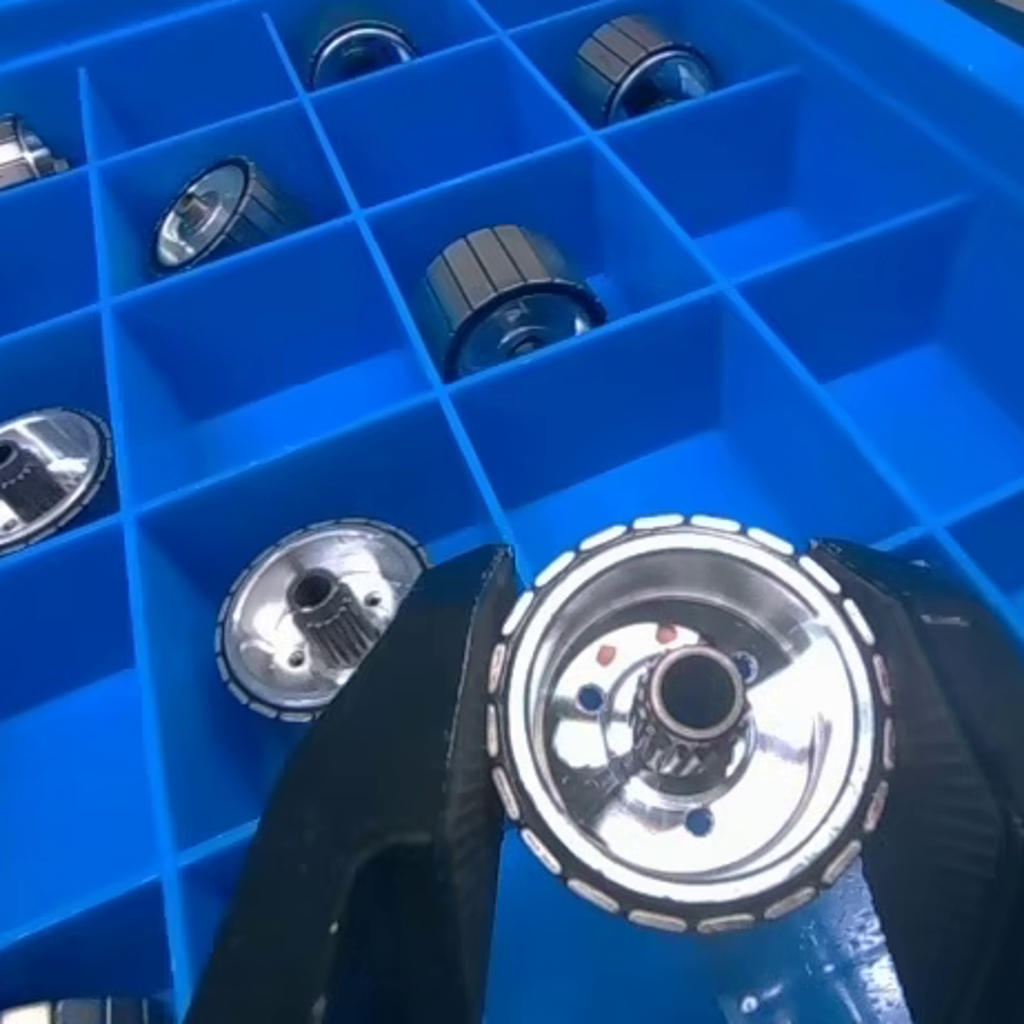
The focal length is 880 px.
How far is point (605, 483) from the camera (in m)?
0.166
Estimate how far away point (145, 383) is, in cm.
16.6
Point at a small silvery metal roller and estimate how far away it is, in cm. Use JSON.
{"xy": [636, 69], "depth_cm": 20.2}
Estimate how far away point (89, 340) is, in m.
0.168
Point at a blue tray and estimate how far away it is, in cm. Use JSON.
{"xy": [940, 312], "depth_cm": 17.0}
